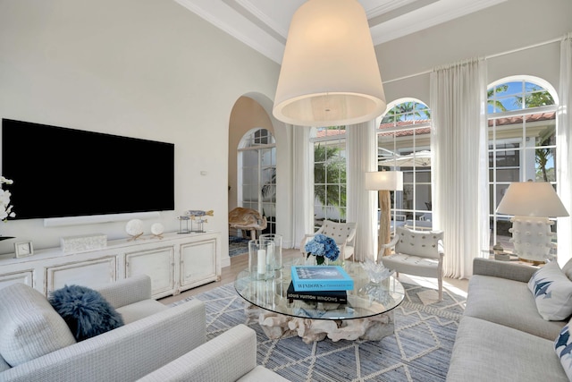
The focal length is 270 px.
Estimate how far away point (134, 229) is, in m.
3.09
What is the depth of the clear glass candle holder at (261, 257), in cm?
231.8
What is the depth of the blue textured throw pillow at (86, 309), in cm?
128.9
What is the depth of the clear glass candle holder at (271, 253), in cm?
238.5
